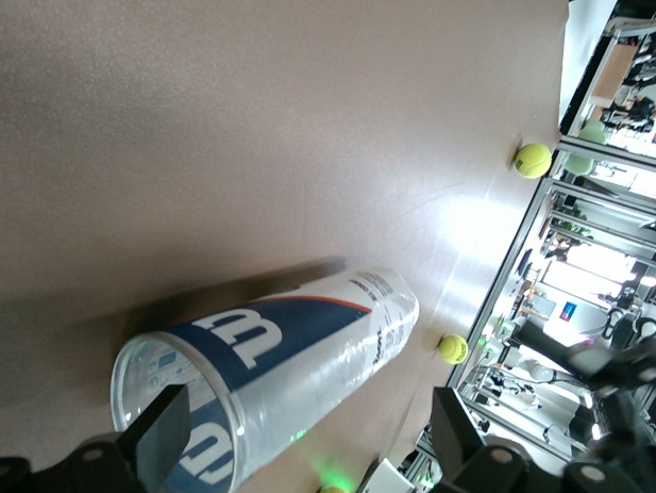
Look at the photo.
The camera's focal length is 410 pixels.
Operator: depth of the surface at x=242, y=125
Robot: Roughly 19.1 centimeters.
Operator: Estimate depth: the surface at x=69, y=303.
Robot: It's 15.4 centimeters away.
Operator: From the camera's viewpoint, is the surface at x=295, y=431 closer in than the surface at x=118, y=160? (yes/no)
Robot: No
Operator: How far off is the surface at x=272, y=151 from whoever took this picture?
Robot: It's about 21.5 centimeters away.
Operator: Measure the straight-line distance from the surface at x=295, y=431 to the surface at x=242, y=125.
Robot: The distance is about 14.2 centimeters.
Operator: How far is the surface at x=272, y=151 from the surface at x=118, y=160?
Robot: ~8.4 centimeters
